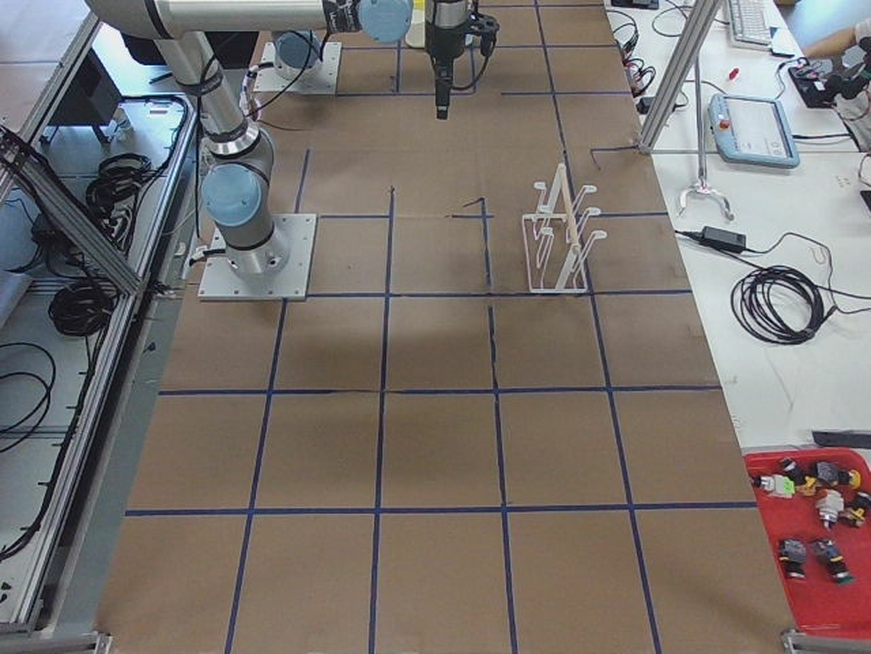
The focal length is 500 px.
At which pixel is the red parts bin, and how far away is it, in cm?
(815, 502), 100.2 cm
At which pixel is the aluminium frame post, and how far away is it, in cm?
(698, 26), 109.8 cm
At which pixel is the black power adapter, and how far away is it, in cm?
(716, 235), 132.4 cm
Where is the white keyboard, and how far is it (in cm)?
(751, 27), 176.5 cm
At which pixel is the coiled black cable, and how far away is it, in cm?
(776, 305), 121.5 cm
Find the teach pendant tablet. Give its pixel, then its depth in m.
(749, 131), 1.517 m
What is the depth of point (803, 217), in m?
1.380
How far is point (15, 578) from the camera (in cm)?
148.1
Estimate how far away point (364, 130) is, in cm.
145.8
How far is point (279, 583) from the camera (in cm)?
88.7
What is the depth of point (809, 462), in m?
1.032
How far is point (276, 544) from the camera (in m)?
0.917
